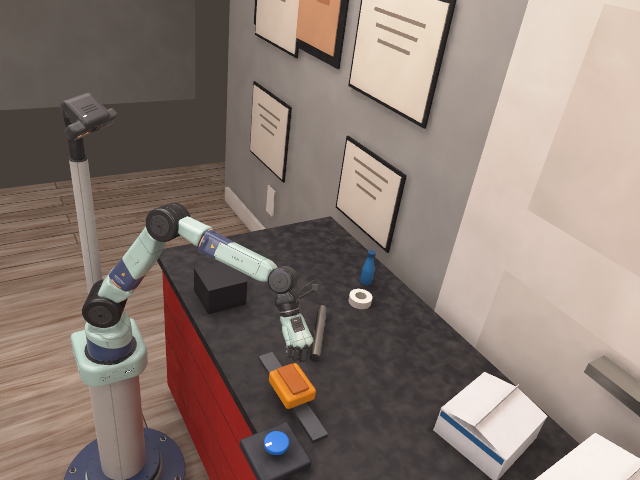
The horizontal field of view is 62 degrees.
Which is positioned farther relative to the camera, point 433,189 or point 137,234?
point 137,234

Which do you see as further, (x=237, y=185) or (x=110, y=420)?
(x=237, y=185)

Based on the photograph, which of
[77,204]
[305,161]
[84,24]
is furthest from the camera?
[84,24]

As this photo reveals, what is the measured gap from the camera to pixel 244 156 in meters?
3.924

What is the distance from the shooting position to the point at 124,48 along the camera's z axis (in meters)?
5.675

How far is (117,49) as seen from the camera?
18.520 ft

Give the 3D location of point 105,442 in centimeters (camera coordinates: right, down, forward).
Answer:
(-79.6, 75.1, 196.9)

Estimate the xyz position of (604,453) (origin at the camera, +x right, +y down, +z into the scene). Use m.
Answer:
(0.737, 0.553, 1.374)

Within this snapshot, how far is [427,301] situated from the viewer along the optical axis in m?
2.435

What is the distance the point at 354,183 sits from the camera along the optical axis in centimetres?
272.3

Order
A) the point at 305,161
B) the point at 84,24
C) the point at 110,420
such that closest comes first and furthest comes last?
the point at 110,420 → the point at 305,161 → the point at 84,24

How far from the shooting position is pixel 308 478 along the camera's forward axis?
4.660 feet

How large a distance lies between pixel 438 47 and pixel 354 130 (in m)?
0.707

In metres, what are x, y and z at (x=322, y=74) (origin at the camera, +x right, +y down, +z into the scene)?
(0.013, -0.882, 2.828)

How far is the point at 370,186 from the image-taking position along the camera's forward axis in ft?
8.560

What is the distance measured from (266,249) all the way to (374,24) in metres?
1.106

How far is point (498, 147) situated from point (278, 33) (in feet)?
5.773

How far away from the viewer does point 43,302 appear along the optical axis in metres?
3.085

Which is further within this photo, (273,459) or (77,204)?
(77,204)

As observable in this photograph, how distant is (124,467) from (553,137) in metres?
1.952

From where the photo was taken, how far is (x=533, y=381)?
6.286 ft

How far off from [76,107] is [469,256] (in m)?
1.460

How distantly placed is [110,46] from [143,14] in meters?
0.485
